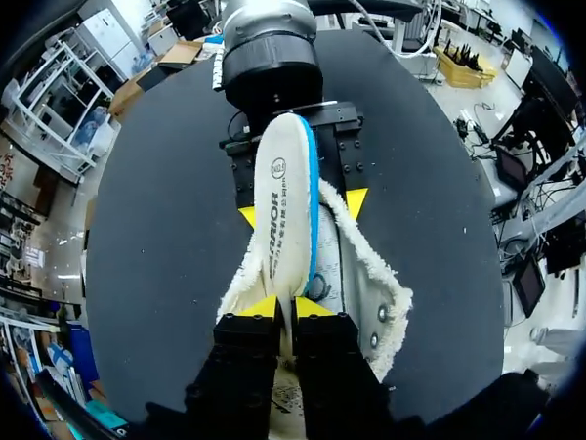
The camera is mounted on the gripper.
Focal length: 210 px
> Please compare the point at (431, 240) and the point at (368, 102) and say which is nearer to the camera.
The point at (431, 240).
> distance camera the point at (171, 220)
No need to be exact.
Roughly 23 centimetres.
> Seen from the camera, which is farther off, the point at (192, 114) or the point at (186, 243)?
The point at (192, 114).
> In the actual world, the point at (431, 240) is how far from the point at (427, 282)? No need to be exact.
Roughly 4 centimetres.
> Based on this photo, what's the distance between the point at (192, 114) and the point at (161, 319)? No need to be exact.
Roughly 33 centimetres.
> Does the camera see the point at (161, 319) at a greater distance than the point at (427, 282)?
Yes.
